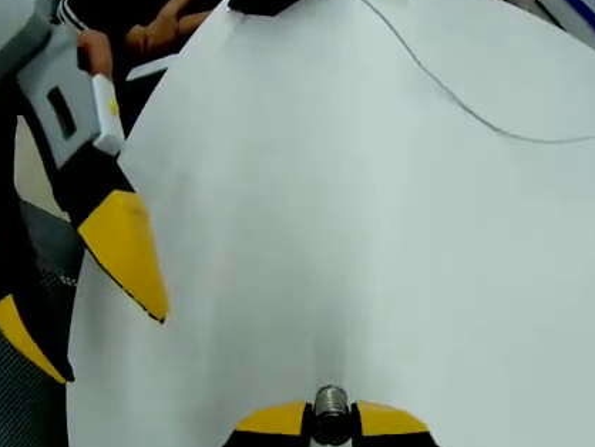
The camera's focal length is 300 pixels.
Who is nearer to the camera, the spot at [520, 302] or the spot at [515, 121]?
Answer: spot at [520, 302]
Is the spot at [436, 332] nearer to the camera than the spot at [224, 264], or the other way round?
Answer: spot at [436, 332]
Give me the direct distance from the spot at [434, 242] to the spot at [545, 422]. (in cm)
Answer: 14.9
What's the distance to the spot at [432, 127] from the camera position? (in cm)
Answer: 20.2
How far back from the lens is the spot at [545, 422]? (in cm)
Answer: 11.1
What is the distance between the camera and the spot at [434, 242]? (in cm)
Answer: 16.7
